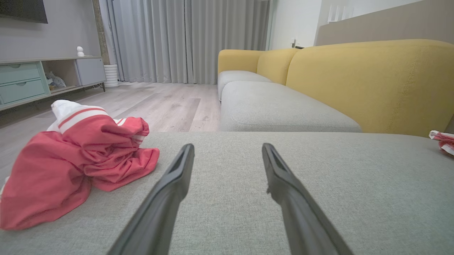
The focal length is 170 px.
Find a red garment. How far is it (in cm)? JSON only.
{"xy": [76, 158], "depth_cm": 21.2}
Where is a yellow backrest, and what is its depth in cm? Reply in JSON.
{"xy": [383, 80], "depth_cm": 67.0}
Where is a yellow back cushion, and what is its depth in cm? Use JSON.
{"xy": [275, 59], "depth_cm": 194.0}
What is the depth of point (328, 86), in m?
1.01
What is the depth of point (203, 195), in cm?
24.2
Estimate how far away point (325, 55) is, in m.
1.07
